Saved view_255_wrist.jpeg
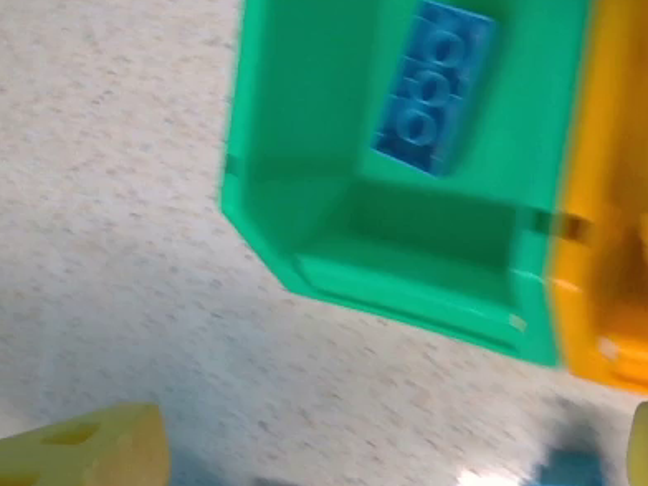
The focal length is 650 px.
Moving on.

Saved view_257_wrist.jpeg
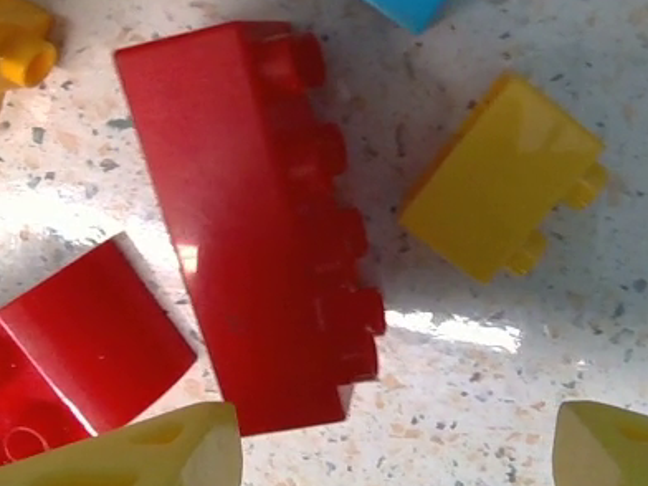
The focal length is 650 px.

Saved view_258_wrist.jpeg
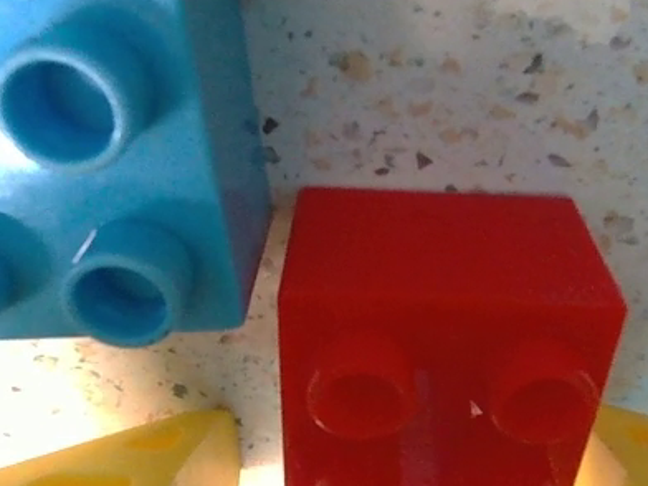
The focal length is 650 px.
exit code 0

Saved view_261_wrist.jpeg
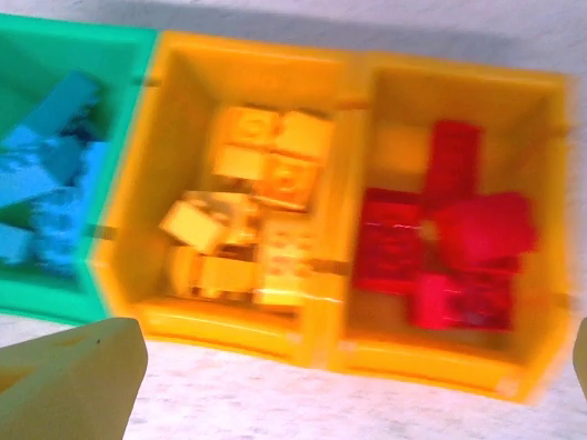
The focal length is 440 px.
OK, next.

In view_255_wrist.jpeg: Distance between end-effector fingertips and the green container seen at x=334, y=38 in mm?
195
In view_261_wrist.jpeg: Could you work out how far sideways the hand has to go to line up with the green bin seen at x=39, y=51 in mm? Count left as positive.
+210
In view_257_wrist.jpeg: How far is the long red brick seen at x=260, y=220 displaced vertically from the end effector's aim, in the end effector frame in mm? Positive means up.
+25
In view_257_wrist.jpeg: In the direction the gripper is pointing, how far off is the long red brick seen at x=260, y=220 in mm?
17
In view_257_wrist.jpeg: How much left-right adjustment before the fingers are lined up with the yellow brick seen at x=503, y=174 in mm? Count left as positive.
-18
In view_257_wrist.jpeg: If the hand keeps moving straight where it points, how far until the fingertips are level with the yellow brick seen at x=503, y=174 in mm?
29
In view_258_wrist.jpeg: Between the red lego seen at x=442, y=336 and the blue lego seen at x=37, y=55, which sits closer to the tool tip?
red lego
